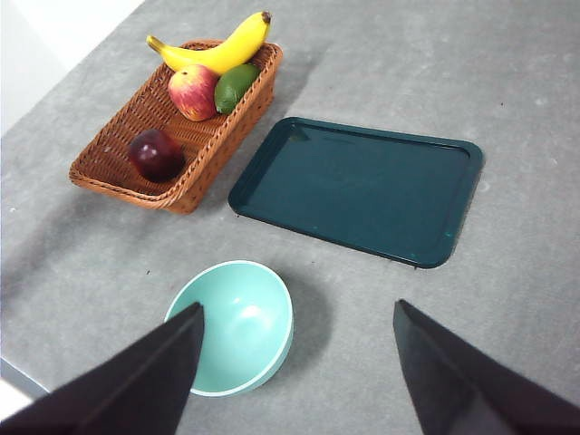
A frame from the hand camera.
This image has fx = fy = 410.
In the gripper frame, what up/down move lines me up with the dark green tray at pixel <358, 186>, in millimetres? Shift 64 mm down.
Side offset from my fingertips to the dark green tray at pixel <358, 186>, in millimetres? About 69 mm right.
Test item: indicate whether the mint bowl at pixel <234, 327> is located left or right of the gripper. Looks like left.
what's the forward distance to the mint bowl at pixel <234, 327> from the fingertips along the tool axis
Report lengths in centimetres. 23.5 cm along the approach axis.
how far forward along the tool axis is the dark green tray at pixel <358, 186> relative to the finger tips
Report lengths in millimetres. 341 mm from the fingertips.
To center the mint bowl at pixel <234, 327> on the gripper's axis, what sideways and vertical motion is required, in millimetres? It's 63 mm left and 179 mm down in the gripper's frame.
